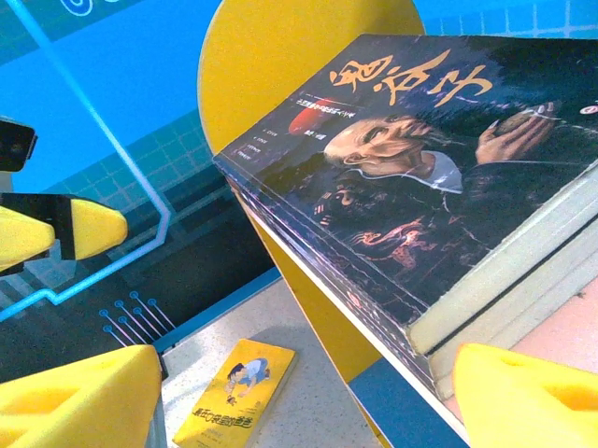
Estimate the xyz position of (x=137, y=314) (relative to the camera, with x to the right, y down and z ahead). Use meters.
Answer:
(-0.366, 0.194, 0.818)

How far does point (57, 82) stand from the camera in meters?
0.599

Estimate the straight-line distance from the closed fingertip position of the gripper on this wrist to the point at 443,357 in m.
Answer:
0.043

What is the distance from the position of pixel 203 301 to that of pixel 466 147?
2.670ft

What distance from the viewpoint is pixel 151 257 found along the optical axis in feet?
2.559

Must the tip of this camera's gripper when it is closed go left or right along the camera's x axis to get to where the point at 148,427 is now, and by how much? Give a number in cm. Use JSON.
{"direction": "left", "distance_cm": 3.8}

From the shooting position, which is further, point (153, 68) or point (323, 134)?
point (153, 68)

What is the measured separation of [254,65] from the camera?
0.250 m

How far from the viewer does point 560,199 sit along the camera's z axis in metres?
0.109

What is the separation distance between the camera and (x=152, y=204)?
2.421 ft

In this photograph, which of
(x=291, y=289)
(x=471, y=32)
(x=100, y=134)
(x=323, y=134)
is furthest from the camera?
(x=100, y=134)

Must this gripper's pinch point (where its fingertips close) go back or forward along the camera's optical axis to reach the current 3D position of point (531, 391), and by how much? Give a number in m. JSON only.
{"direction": "back", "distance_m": 0.028}

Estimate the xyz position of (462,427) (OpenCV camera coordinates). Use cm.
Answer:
(4.8, 5.9, 10.7)

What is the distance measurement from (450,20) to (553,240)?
0.540 metres

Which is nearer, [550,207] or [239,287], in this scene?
[550,207]

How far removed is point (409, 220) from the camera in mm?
131

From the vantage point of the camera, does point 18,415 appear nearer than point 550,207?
Yes

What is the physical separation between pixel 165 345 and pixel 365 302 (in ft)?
2.685

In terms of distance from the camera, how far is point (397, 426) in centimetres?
36.0

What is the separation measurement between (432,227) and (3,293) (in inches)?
33.29

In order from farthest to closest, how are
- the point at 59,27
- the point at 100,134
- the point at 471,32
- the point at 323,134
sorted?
the point at 100,134 > the point at 59,27 > the point at 471,32 > the point at 323,134

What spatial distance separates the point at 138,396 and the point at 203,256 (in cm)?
76.8

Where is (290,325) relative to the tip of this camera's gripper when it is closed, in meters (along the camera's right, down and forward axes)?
(-0.022, 0.158, 0.630)

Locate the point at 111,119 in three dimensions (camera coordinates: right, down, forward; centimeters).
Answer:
(-33.8, -19.5, 65.0)

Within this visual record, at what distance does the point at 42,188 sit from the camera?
2.131ft

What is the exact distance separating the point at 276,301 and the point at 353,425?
32.9cm

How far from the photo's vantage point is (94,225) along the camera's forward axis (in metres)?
0.335
